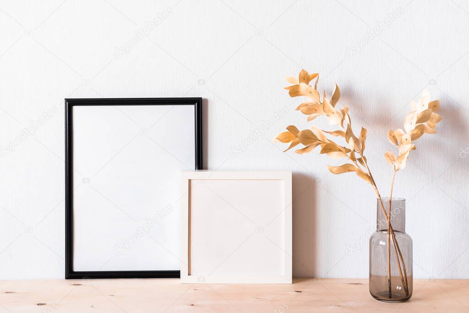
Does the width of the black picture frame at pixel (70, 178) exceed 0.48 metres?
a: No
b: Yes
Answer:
a
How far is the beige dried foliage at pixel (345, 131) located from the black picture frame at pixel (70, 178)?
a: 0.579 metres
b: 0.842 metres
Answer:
a
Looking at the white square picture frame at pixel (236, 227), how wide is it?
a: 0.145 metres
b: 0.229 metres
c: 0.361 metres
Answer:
b
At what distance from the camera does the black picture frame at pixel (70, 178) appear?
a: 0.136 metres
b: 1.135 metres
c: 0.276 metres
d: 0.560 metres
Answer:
b
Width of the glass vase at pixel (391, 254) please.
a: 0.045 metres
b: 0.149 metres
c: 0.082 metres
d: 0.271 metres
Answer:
c
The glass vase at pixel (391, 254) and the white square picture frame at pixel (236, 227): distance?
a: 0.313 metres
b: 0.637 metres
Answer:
a
